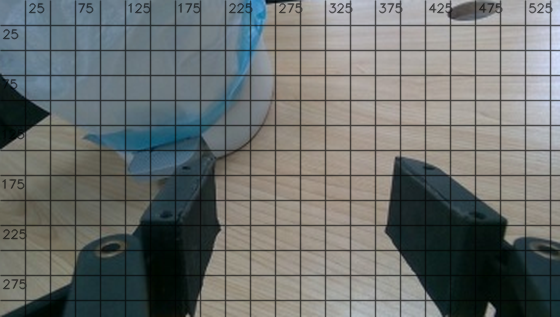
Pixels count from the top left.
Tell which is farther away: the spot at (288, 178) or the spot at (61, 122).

The spot at (61, 122).

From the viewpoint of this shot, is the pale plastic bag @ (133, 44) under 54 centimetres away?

Yep.

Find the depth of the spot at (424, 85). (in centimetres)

Around 31.2 centimetres.

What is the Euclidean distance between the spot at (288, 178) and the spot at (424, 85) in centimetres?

Around 15.0 centimetres.

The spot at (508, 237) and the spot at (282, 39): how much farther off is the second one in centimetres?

Around 30.0 centimetres.

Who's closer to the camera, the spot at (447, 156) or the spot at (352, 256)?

The spot at (352, 256).

